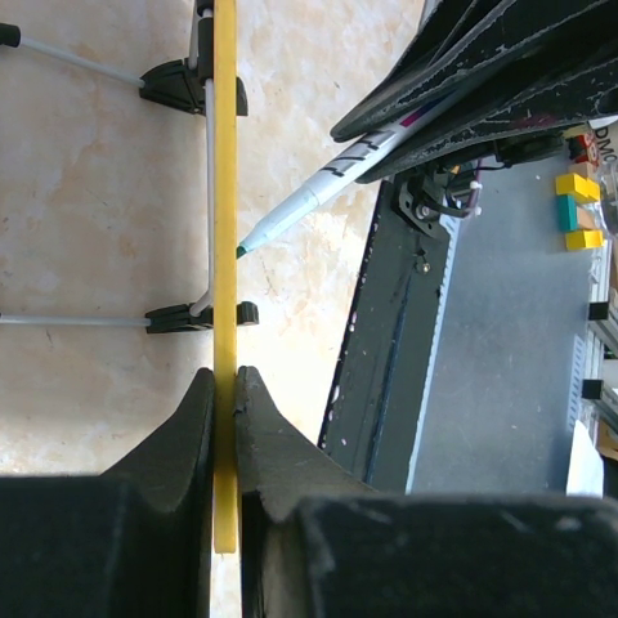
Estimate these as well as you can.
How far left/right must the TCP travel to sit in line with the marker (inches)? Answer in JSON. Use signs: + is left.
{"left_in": -2.0}
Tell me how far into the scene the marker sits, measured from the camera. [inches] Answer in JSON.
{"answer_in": 7.2}
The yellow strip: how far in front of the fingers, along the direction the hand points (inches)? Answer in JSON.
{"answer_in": 0.4}
